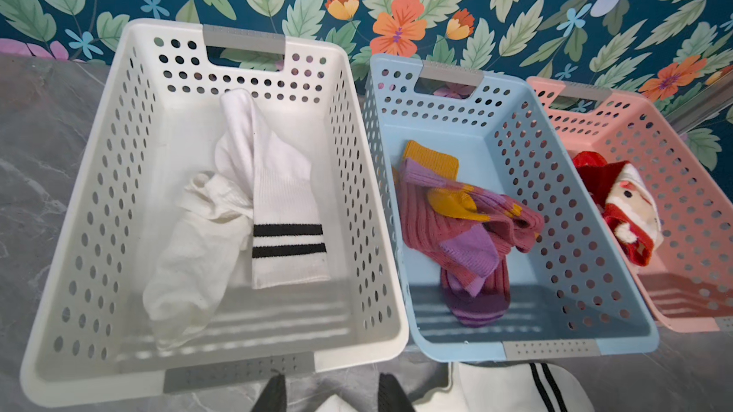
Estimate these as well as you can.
distance from fingertips to the white basket at [83, 233] = 19.0 cm.
